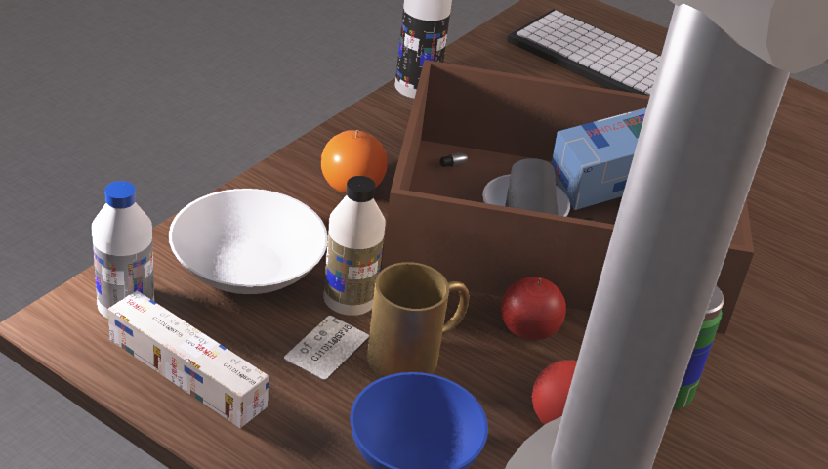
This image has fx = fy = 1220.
Question: Estimate the camera's range to the box @ (188, 359).
A. 1.21 m
B. 1.99 m
C. 3.28 m
Answer: A

Question: Straight-line distance, the card @ (326, 347) to the bowl @ (248, 239)?
A. 0.31 m
B. 0.20 m
C. 0.12 m
Answer: B

Question: quick check: the bowl @ (248, 239) or the surface at (544, 55) closer to cam?
A. the bowl @ (248, 239)
B. the surface at (544, 55)
Answer: A

Question: Is the distance from the camera to the surface at (508, 135) greater than the distance to the surface at (112, 423)?
A. Yes
B. No
Answer: A

Question: Length of the straight line joining the box @ (188, 359) and the surface at (620, 198)?
A. 0.64 m
B. 0.39 m
Answer: A

Question: Which is farther from the spot the photo was taken from, the card @ (326, 347) or the surface at (620, 198)?
A. the surface at (620, 198)
B. the card @ (326, 347)
Answer: A

Question: What's the as-the-crow-flies distance from the surface at (544, 55) to the surface at (541, 254)?
A. 1.25 m
B. 0.57 m
Answer: B

Question: Estimate the distance between the camera and the surface at (472, 319).
A. 2.54 m
B. 1.37 m
C. 4.71 m
Answer: B

